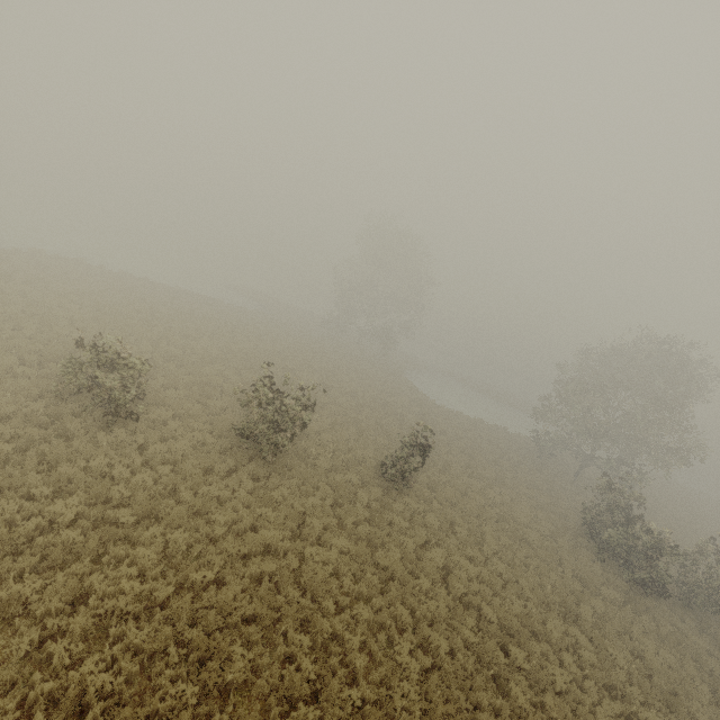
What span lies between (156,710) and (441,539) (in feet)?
37.0

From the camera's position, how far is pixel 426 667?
9.41 m

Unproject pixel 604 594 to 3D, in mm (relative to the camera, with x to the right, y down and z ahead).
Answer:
(10992, 10537, 16172)

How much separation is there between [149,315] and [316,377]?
13.1 meters

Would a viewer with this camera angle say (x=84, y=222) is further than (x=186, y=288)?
Yes

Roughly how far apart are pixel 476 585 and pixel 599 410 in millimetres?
22353

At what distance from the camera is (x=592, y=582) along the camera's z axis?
16.6 m

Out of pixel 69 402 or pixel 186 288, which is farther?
pixel 186 288

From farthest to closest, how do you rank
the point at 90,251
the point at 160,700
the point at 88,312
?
the point at 90,251
the point at 88,312
the point at 160,700

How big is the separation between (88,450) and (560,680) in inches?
610

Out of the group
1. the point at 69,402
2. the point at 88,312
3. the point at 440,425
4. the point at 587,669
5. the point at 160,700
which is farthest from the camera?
the point at 440,425

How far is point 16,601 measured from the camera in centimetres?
674

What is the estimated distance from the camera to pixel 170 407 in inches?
616

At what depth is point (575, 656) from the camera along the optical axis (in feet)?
38.8

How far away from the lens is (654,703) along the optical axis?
436 inches

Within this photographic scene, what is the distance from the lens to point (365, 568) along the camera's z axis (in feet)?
37.8

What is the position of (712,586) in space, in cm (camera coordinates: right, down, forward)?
(1655, 1064, 1689)

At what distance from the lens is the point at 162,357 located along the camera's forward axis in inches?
822

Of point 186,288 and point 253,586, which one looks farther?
point 186,288

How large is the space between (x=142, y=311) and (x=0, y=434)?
17.3 metres
